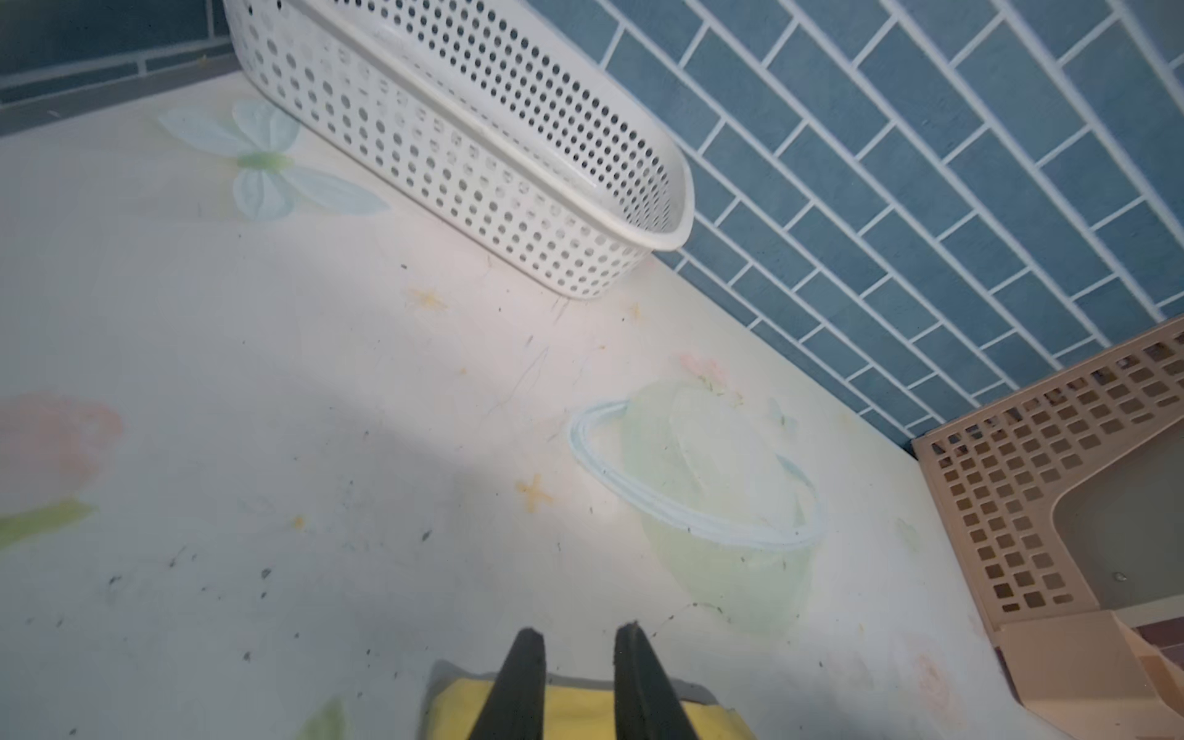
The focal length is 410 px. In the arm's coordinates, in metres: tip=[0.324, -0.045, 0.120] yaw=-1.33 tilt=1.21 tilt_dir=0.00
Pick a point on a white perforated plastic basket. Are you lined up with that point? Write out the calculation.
White perforated plastic basket: pixel (401, 75)
Spot straight below the gripper: (433, 676)
Gap right in the picture ≈ -0.099 m
Gap up in the picture ≈ 0.260 m
Picture right, in the arm's axes = (cos(yaw), sin(yaw)) = (cos(-1.33), sin(-1.33)) = (0.238, -0.971)
Picture up, in the arm's axes = (-sin(yaw), cos(yaw)) = (0.971, 0.238)
Move = gap right × picture right + gap up × picture up = -0.099 × (0.238, -0.971) + 0.260 × (0.971, 0.238) = (0.229, 0.158) m
Goal = tip + move = (0.324, -0.045) + (0.229, 0.158) = (0.553, 0.113) m
Distance to move = √(0.229² + 0.158²) = 0.278 m
Lined up (within 0.02 m)? 0.278 ≥ 0.02, so no
